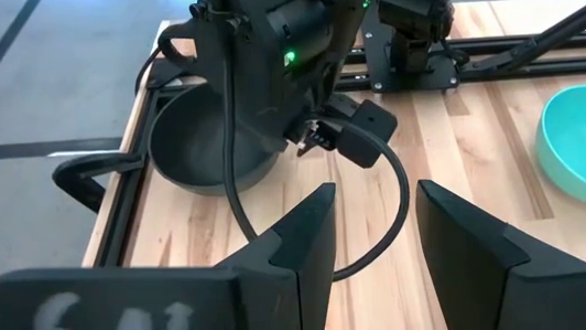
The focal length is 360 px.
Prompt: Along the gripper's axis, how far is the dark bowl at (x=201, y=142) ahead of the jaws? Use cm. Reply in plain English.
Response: Ignoring sideways offset, the dark bowl at (x=201, y=142) is ahead of the fingertips along the approach axis by 31.3 centimeters.

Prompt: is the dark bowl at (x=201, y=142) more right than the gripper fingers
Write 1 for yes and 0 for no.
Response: 0

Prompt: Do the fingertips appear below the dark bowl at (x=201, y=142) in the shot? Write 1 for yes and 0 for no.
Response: 1.

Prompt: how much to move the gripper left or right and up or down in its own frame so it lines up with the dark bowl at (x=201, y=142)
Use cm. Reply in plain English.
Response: The alignment correction needed for the dark bowl at (x=201, y=142) in the gripper's own frame is 18.5 centimeters left and 10.5 centimeters down.

